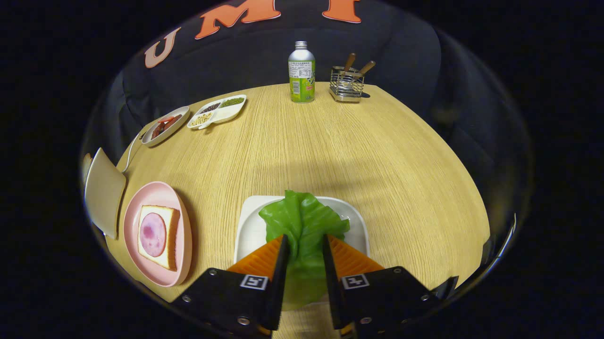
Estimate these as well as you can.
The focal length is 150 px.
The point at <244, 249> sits 142 mm from the camera.
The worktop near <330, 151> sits 235 mm from the camera.
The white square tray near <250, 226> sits 159 mm from the camera.
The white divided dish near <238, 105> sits 332 mm from the camera.
